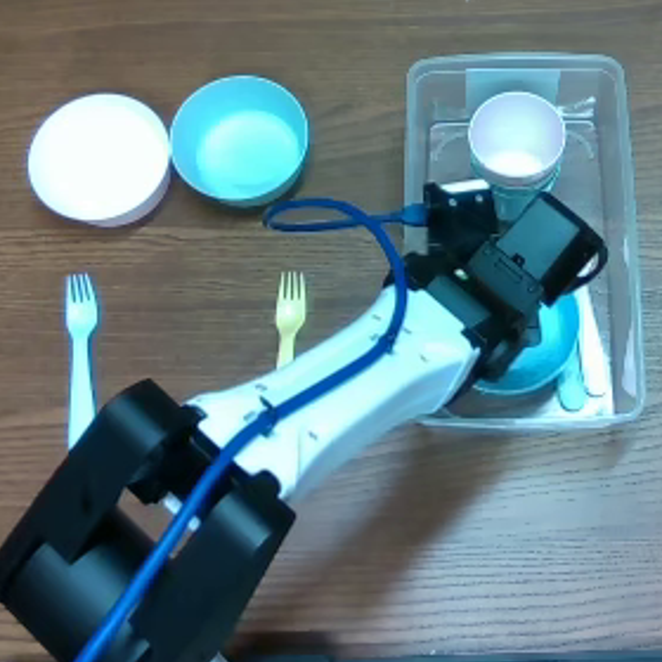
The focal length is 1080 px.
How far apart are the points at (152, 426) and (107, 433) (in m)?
0.019
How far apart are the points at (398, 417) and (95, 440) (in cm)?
16.9
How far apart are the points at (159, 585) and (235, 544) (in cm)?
3.8
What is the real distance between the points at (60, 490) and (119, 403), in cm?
4.5
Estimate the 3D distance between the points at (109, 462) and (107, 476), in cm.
0.6
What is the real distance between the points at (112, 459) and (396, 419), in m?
0.164
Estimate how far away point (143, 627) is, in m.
0.438
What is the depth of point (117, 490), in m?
0.444
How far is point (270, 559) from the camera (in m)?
0.451
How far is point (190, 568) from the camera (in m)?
0.434
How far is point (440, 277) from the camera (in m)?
0.618
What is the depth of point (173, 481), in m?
0.478
